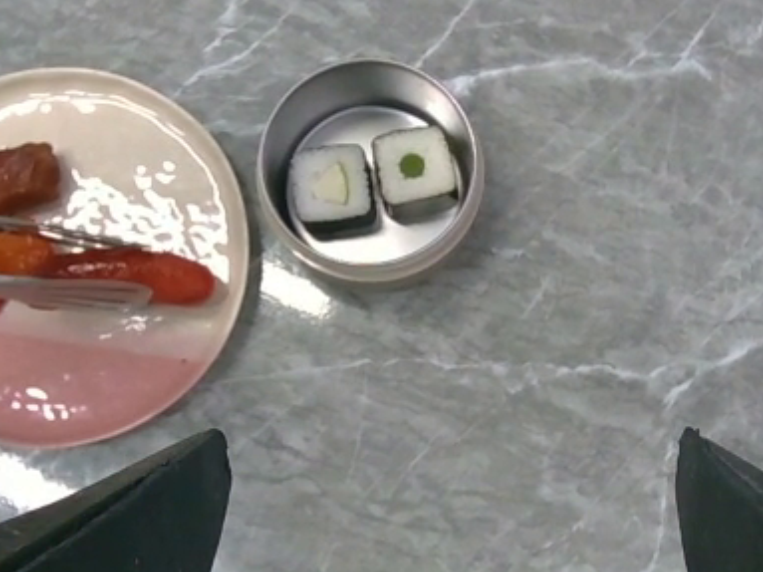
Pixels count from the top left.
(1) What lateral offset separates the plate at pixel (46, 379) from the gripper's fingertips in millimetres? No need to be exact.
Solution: Relative to the jaws, the side-to-side position of the plate at pixel (46, 379) is 225mm left.
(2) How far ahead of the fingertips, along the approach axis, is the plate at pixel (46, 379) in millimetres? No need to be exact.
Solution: The remaining forward travel before the fingers are even with the plate at pixel (46, 379) is 173mm.
